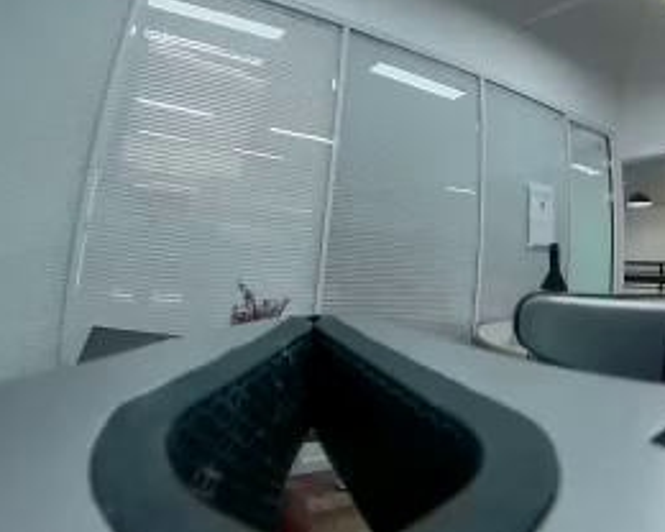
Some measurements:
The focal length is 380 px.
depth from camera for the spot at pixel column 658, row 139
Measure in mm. 3272 mm.
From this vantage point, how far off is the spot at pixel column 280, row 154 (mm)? I'd say 1799 mm.
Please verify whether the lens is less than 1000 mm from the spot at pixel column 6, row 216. No.
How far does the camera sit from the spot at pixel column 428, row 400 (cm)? That's 8.1 cm.
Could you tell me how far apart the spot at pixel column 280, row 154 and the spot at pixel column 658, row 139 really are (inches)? Approximately 158.7 in.
